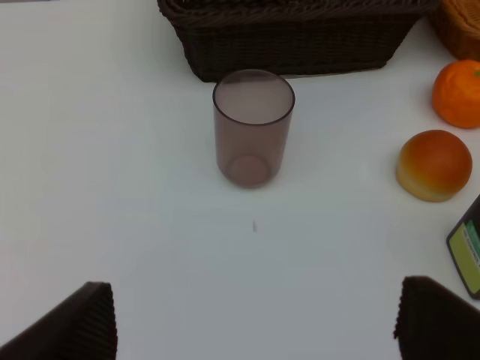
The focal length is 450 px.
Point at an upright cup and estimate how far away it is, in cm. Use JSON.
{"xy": [253, 127], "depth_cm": 35.2}
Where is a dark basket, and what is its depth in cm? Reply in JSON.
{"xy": [293, 37], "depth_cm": 47.8}
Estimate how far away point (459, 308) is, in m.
0.099
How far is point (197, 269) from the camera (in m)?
0.381
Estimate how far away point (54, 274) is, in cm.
37.2
